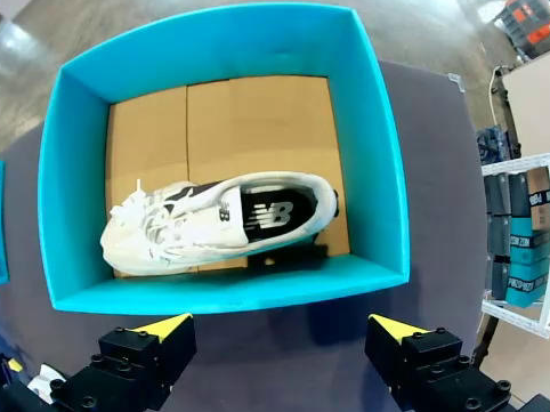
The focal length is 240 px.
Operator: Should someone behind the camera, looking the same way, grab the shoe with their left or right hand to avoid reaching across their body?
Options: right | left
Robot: left
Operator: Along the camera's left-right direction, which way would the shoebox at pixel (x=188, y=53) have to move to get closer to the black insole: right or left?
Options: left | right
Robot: right
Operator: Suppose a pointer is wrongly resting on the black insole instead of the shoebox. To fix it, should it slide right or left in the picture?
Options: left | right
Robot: left
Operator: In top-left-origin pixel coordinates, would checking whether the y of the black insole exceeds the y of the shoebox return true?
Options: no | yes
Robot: yes
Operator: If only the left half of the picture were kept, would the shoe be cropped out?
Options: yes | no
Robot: no
